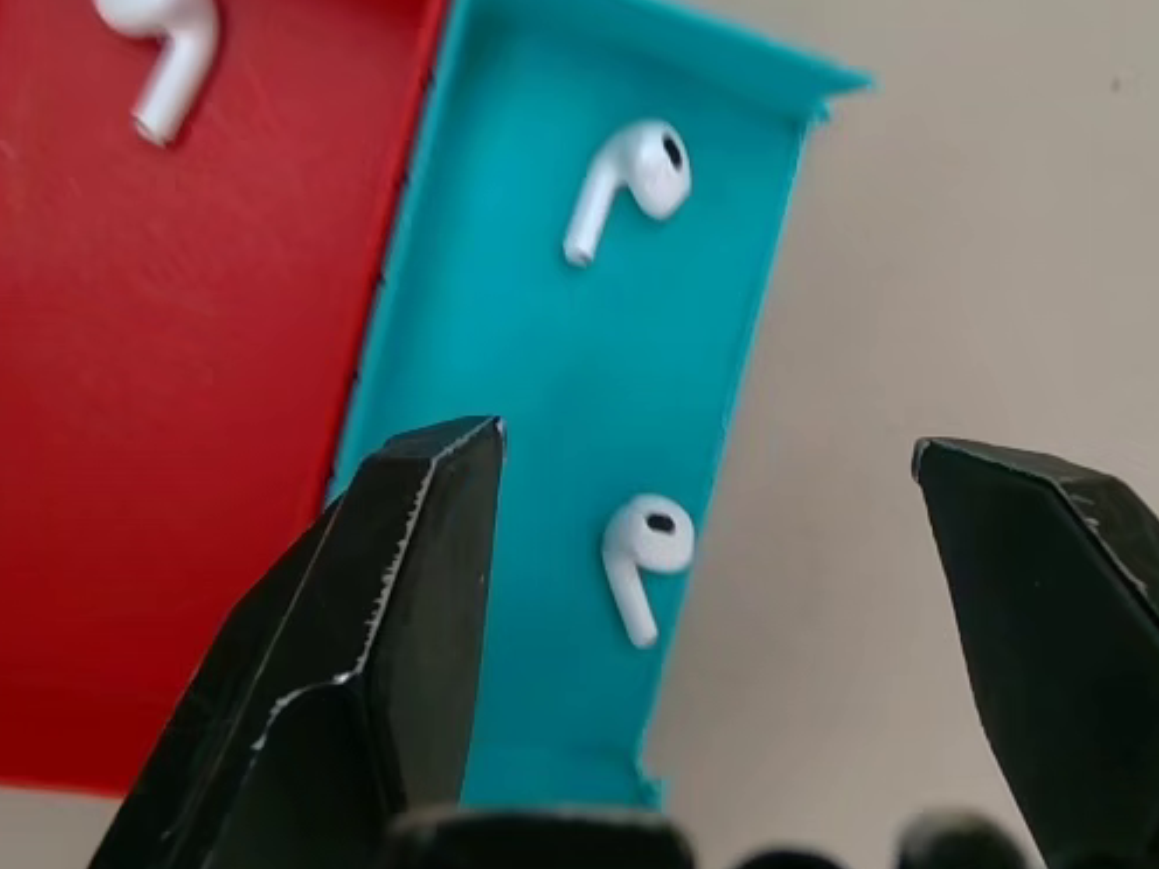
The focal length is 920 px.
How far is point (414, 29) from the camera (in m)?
0.173
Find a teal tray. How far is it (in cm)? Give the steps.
Location: (606, 365)
Edges: (367, 337), (724, 440)
Size in pixels = √((724 - 367)² + (440 - 337)²) = 372 px
Real size ≈ 7.6 cm
Depth = focal length · real size / size in pixels = 920 · 7.6 / 372 = 18.8 cm
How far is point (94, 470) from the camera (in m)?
0.170
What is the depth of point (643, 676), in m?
0.198
